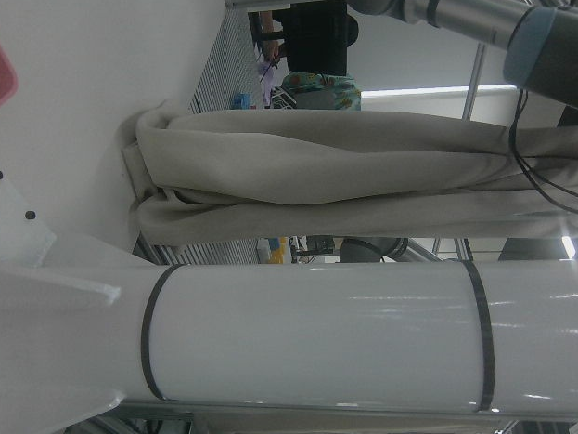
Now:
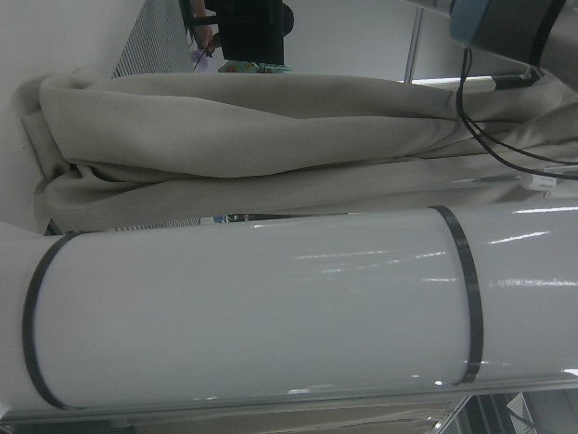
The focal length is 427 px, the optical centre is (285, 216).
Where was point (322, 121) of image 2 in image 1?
[377, 155]
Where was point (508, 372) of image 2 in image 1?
[517, 404]
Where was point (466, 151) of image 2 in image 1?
[516, 186]
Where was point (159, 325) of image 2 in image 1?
[238, 344]
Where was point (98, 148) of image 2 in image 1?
[183, 176]
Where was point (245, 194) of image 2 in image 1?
[304, 219]
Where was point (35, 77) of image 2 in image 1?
[133, 113]
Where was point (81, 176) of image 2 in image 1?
[166, 198]
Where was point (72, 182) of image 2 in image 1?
[160, 204]
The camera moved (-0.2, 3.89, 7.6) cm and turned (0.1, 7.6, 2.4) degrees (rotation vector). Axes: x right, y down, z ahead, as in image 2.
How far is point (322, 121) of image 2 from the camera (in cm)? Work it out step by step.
Same point in image 1: (377, 155)
Lens distortion: small
Without the rotation = (377, 155) rotated by (-0.1, -7.6, -2.4) degrees = (316, 154)
Shift in y = 154 - 121 = 33 px
Pixels from centre = 154 - 216 = -62 px
Depth = (focal length × move down - pixels from centre × move ahead) / shift = (427 × 3.89 - (-62) × 7.6) / 33 = (1661.03 - (-471.2)) / 33 = 2132.23 / 33 = 64.6 cm
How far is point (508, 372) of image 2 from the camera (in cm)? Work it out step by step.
Same point in image 1: (517, 404)
Lens distortion: small
Without the rotation = (517, 404) rotated by (-0.1, -7.6, -2.4) degrees = (455, 385)
Shift in x = 455 - 508 = -53 px
Pixels from centre = 455 - 285 = 170 px
Depth = (focal length × move right - pixels from centre × move ahead) / shift = (427 × (-0.2) - 170 × 7.6) / (-53) = (-85.4 - 1292) / (-53) = -1377.4 / (-53) = 26.0 cm
